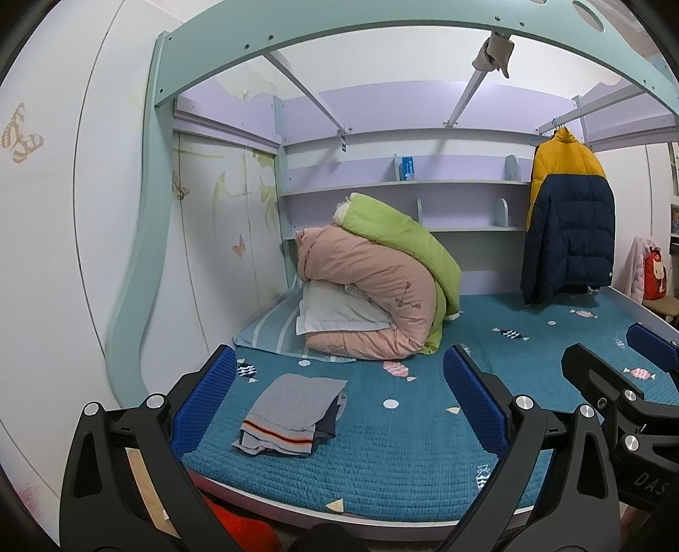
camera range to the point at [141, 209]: 54.9 cm
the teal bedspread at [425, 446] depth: 49.8 cm
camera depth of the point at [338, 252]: 91.4 cm
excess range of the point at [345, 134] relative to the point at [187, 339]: 51.9 cm
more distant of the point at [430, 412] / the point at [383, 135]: the point at [383, 135]
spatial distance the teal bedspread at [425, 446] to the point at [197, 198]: 103.4 cm
